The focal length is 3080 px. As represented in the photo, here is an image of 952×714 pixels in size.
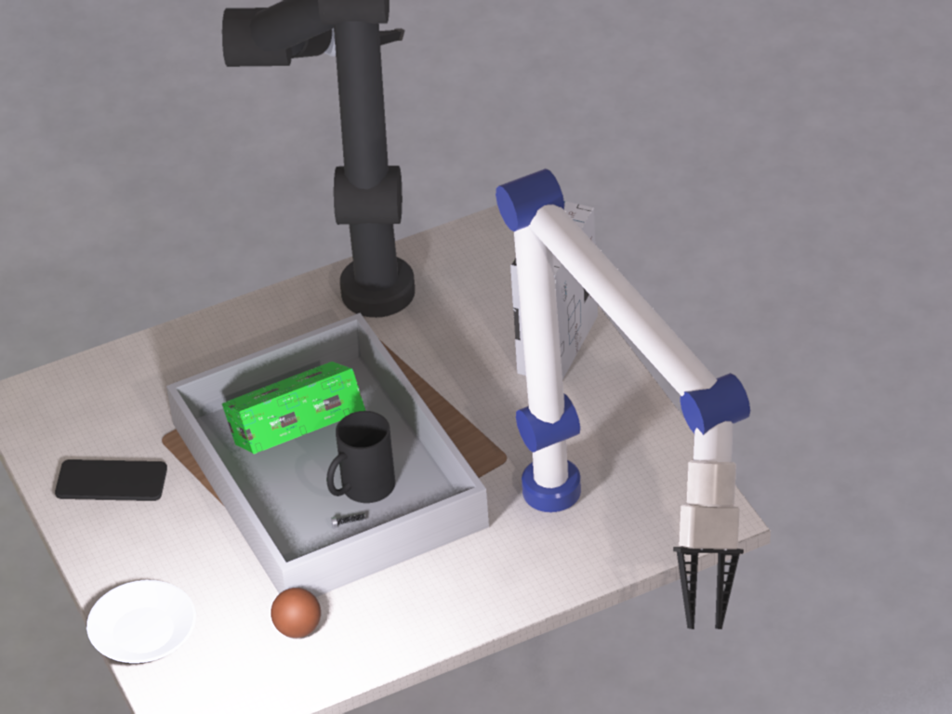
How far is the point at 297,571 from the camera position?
4057 mm

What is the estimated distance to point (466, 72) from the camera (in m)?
5.97

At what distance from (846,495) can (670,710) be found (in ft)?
1.78

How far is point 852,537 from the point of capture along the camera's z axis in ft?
16.51

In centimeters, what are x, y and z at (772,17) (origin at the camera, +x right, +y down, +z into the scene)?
(58.1, -66.7, 604.4)

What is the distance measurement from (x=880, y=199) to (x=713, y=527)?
1924mm

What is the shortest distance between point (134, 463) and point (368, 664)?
505mm

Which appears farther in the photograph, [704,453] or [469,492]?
[469,492]

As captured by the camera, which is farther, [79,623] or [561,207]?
[79,623]

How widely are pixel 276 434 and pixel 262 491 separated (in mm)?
82

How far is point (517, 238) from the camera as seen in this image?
3.90 metres

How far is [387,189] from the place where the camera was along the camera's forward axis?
4358 mm

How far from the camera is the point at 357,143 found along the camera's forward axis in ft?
14.19

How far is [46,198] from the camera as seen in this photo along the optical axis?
5765mm

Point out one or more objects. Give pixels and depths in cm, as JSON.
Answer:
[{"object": "box", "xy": [293, 406], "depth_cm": 424.3}, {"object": "plate", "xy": [141, 621], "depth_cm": 408.8}]

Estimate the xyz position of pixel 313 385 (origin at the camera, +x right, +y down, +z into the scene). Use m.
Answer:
(-0.224, 0.039, 4.250)

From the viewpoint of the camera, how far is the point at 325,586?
4.10 meters
